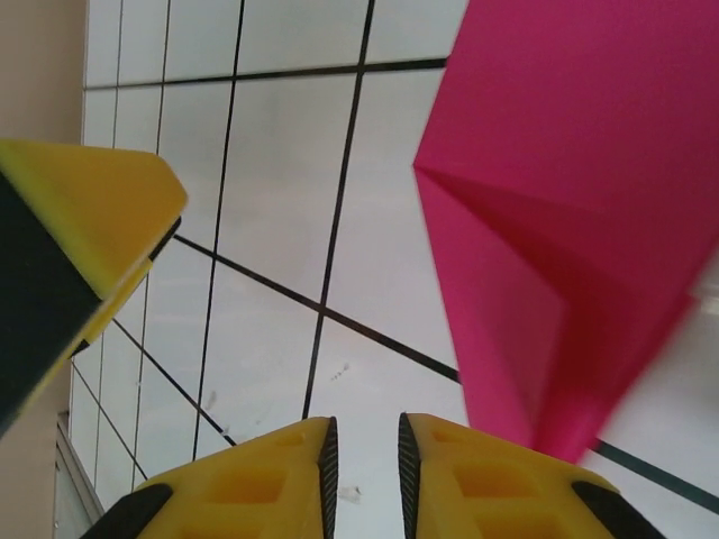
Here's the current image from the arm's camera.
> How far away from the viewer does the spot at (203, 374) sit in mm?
Maybe 277 mm.
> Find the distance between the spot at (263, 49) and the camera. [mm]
It's 222 mm away.
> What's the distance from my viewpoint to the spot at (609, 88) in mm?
Close to 113 mm.
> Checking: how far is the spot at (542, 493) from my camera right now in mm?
Somewhere near 61 mm.
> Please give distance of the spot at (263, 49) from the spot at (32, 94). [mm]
The distance is about 370 mm.
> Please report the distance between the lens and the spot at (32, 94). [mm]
Maybe 447 mm.
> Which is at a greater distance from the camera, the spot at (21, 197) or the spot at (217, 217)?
The spot at (217, 217), I'd say.
